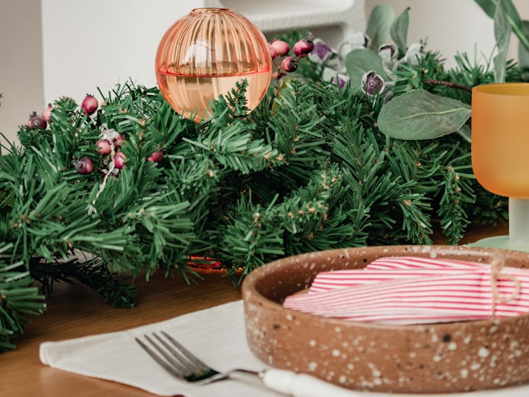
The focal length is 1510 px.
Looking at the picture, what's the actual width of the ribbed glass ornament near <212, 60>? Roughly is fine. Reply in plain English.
The ribbed glass ornament near <212, 60> is roughly 9cm across.

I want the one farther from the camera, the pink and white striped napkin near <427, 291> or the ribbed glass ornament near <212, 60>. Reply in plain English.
Comparing the pink and white striped napkin near <427, 291> with the ribbed glass ornament near <212, 60>, the object at greater depth is the ribbed glass ornament.

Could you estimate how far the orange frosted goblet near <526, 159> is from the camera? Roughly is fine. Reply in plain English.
Relative to the camera, the orange frosted goblet near <526, 159> sits at a depth of 114cm.

